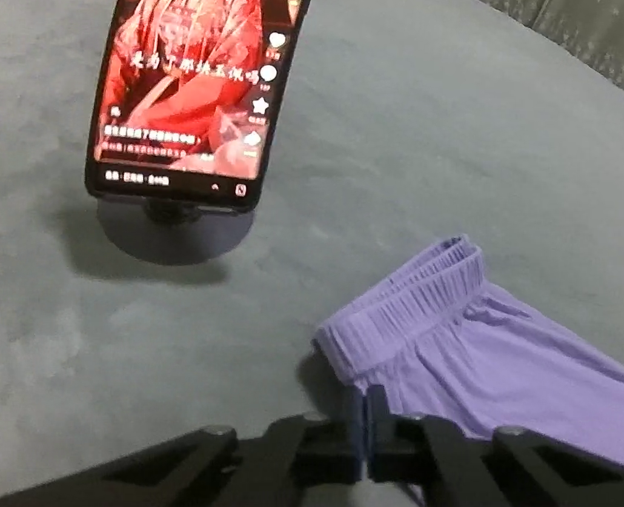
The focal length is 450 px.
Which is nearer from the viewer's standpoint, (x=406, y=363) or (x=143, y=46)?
(x=143, y=46)

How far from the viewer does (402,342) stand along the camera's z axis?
0.604 ft

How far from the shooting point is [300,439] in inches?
3.71

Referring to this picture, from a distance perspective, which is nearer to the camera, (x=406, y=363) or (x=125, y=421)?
(x=125, y=421)

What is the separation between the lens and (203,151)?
174 mm

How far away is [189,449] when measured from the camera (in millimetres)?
87

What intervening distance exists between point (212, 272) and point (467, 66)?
49.7 centimetres

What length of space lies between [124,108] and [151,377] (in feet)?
0.338

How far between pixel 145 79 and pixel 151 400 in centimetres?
12.0

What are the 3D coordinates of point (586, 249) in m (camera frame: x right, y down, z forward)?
(0.219, -0.007, 0.317)

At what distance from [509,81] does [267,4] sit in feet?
1.740

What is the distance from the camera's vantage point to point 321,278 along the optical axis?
0.717 ft

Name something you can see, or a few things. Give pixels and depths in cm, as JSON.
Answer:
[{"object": "bed", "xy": [32, 346], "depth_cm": 15.1}, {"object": "phone", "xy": [208, 37], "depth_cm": 15.9}, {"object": "round stand", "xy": [171, 237], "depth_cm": 21.0}, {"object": "elastic waistband", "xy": [414, 298], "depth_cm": 19.6}]

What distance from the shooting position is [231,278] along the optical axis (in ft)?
0.668

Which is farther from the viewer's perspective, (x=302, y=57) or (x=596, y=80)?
(x=596, y=80)

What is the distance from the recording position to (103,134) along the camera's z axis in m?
0.160

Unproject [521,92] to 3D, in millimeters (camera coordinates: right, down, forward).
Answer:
(286, -232, 559)

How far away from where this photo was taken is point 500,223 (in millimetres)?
299
